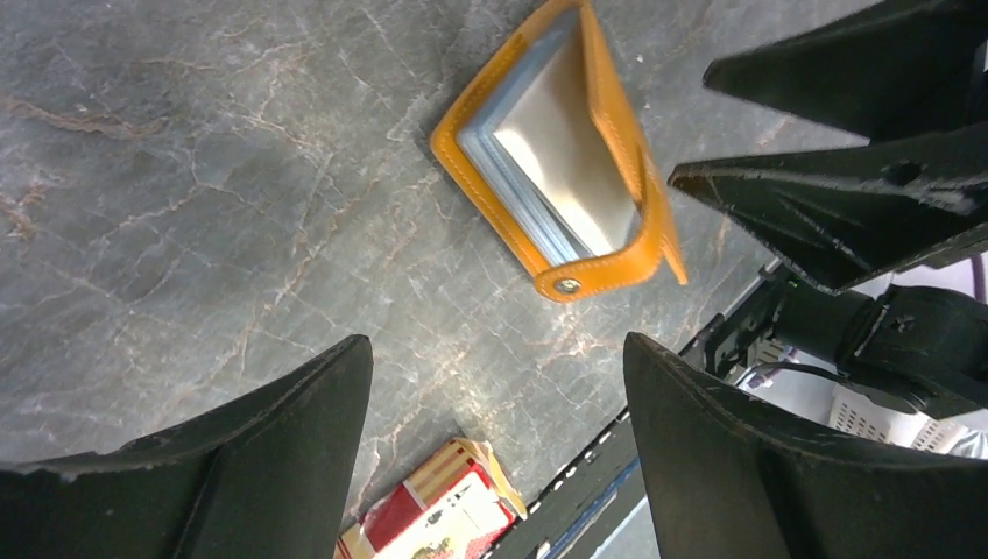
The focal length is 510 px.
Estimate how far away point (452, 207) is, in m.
0.201
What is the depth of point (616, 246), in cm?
21.9
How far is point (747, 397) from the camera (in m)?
0.096
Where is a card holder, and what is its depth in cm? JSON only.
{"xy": [581, 278], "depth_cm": 18.8}
